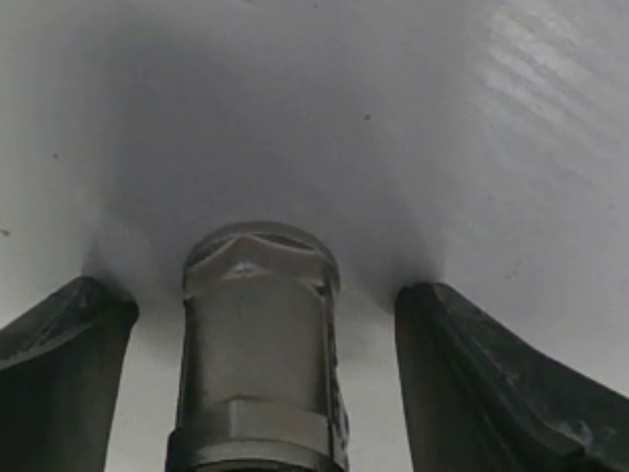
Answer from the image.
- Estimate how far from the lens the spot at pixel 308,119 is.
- 12.6 centimetres.
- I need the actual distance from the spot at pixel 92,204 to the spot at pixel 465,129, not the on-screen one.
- 5.8 centimetres.
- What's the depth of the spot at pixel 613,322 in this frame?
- 15.9 centimetres.
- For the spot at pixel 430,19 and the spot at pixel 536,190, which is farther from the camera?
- The spot at pixel 536,190.
